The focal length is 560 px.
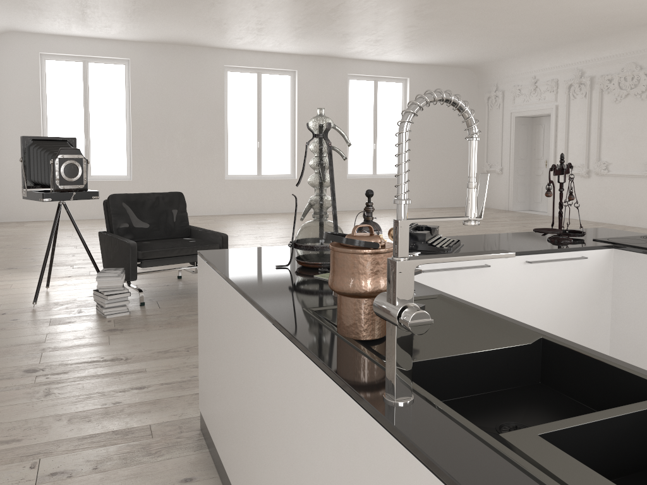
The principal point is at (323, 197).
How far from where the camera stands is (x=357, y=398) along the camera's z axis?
1067 millimetres

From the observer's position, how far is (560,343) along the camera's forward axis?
1.35m

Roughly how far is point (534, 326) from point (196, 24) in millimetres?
9301

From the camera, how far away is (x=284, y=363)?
148cm

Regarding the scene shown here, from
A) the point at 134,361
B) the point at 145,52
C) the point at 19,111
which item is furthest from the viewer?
the point at 145,52

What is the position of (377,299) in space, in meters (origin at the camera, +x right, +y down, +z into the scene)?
(0.10, 0.20, 1.07)

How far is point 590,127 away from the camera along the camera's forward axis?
1210cm

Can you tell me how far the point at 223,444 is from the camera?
223 centimetres

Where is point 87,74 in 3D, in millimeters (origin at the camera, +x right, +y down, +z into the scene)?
(-5017, -2630, 11874)

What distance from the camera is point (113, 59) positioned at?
475 inches

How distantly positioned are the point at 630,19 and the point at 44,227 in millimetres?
11358

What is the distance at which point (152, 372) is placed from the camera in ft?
11.4

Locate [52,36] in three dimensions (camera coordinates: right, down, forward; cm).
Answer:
(-556, -331, 1144)

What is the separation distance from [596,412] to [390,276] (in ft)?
1.46

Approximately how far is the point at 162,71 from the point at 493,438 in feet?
40.9

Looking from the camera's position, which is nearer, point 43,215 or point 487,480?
point 487,480

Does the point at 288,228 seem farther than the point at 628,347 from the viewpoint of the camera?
Yes

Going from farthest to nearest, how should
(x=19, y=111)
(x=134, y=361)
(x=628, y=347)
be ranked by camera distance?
(x=19, y=111) → (x=134, y=361) → (x=628, y=347)

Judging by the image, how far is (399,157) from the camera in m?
1.01

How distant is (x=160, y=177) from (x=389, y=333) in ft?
39.5

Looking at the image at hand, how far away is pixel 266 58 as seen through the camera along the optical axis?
13192 mm

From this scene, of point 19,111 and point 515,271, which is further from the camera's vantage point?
point 19,111

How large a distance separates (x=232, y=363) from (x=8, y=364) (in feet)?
7.65
